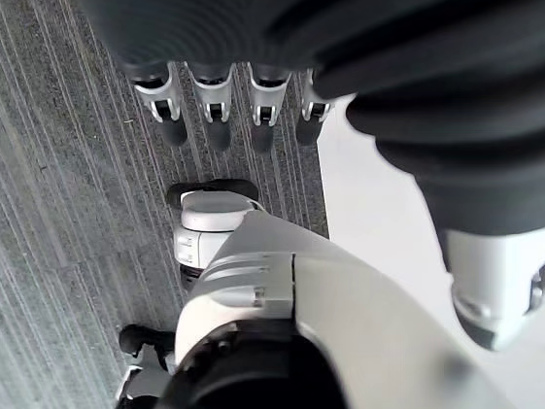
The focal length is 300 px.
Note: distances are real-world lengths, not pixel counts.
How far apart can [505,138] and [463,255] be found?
36mm

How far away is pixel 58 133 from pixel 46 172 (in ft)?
0.26

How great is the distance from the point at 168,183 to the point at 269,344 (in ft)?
1.96

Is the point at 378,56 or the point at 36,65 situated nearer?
the point at 378,56

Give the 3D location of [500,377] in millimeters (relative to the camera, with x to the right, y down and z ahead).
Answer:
(286, 217, 383)

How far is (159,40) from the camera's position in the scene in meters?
0.07

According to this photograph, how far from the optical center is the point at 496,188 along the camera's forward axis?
0.06 meters

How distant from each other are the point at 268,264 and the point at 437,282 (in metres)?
0.44

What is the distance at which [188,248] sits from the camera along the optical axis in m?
0.32

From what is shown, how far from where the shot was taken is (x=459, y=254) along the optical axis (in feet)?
0.27

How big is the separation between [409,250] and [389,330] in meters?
0.46

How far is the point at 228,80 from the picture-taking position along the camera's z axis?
0.489 ft

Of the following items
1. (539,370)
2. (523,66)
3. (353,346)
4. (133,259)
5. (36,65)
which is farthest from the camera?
(133,259)

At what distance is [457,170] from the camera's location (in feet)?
0.21

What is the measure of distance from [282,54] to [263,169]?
0.61 metres

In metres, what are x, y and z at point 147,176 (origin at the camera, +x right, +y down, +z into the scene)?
(-0.257, -0.057, 0.621)

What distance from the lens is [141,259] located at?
0.65 meters

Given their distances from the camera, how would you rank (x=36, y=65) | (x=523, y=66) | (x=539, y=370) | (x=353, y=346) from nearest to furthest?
1. (x=523, y=66)
2. (x=353, y=346)
3. (x=539, y=370)
4. (x=36, y=65)

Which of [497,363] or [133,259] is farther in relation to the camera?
[133,259]

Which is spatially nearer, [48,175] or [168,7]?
[168,7]

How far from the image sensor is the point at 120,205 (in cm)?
62.0

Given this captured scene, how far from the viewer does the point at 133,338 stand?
25.99 inches

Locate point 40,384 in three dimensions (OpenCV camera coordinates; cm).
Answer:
(-52.1, 40.4, 65.7)
